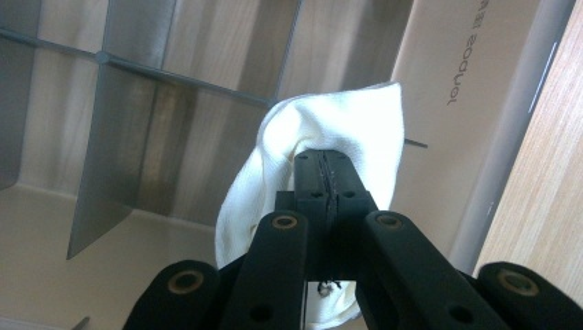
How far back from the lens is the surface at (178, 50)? Approximately 14.6 cm.
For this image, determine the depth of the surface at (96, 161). Somewhere near 10.9 cm.
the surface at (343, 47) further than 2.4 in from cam yes
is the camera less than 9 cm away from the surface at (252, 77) no
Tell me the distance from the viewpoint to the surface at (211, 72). Maybe 14.8 cm.
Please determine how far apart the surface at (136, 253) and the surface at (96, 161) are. Around 4.3 cm.
